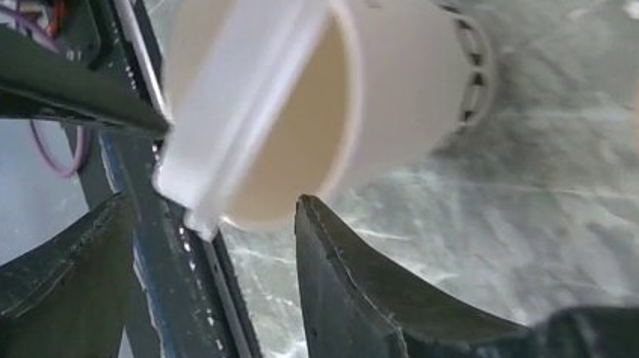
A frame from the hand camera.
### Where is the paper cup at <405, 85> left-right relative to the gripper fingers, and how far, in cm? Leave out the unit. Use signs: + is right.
+5.4

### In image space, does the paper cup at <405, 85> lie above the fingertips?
yes

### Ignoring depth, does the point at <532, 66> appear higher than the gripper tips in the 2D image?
yes

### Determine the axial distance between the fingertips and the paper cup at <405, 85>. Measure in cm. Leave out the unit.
3.9

